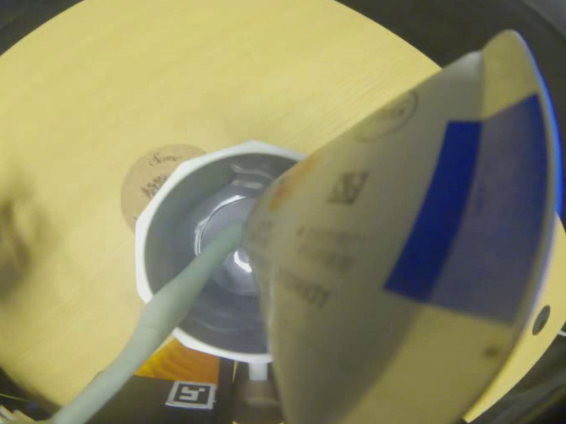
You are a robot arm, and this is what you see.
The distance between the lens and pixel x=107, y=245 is 19.7 centimeters.
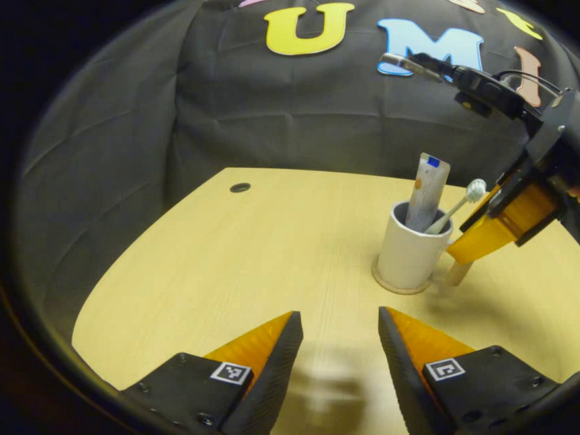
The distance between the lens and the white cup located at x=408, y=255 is 22.4 centimeters.
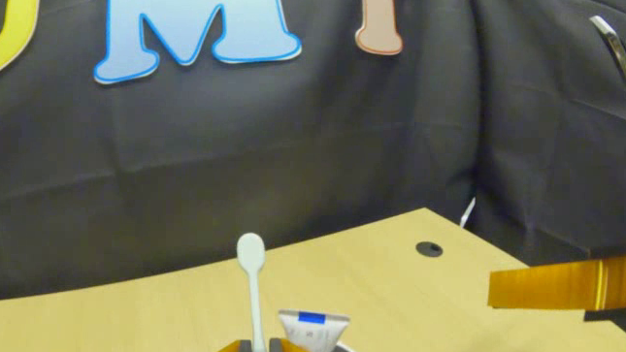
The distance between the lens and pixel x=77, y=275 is 46.5 centimeters.
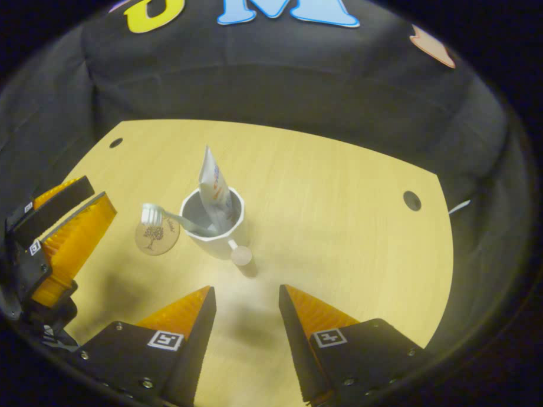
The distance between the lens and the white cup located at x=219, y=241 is 19.1 centimeters.
